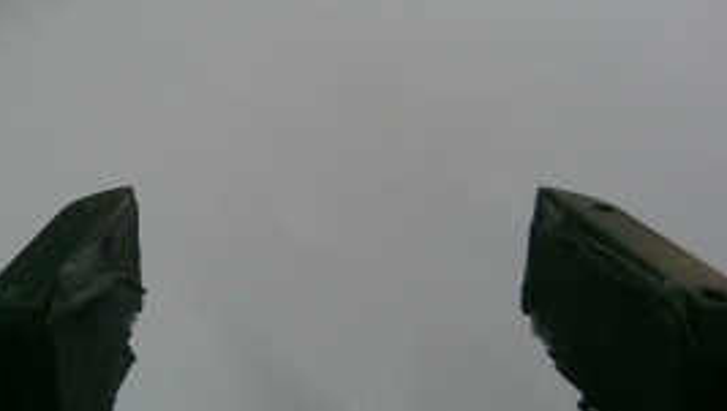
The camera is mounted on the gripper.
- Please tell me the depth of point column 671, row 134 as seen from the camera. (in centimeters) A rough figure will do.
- ~24 centimeters
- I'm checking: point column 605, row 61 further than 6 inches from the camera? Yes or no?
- yes
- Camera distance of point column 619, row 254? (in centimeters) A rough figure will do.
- ~8 centimeters
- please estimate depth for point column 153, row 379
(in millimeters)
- ~177 millimeters
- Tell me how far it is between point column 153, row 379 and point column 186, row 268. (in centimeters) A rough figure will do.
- ~4 centimeters
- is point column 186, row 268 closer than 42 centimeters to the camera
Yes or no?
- yes
